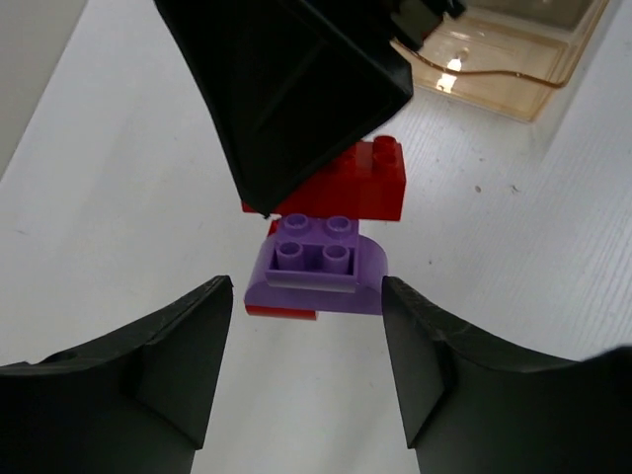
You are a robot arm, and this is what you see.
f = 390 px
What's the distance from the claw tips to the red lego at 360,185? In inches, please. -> 1.7
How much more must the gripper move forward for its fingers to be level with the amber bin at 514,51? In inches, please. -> 9.5
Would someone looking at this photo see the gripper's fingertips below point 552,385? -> no
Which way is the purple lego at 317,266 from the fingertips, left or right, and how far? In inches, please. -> right by 0.2
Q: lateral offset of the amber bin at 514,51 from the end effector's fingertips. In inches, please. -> right by 6.7
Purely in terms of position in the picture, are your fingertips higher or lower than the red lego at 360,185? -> lower
